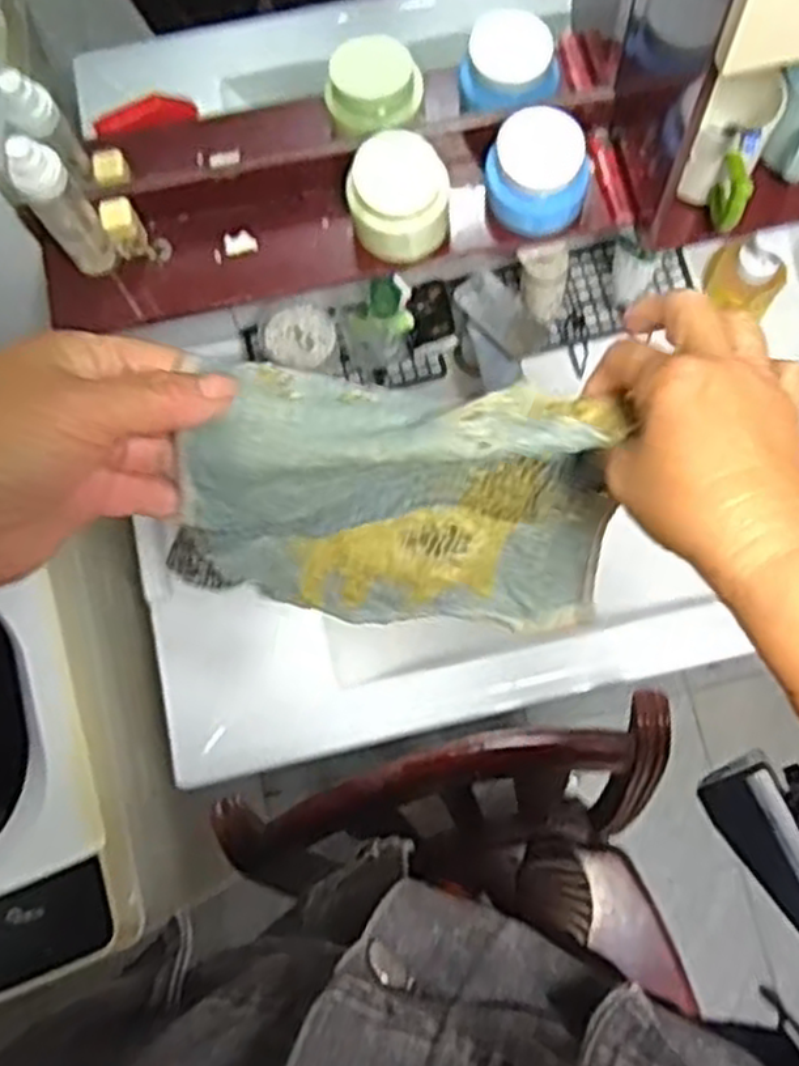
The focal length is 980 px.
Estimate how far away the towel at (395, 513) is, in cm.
47.5
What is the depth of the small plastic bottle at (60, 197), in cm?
75.1
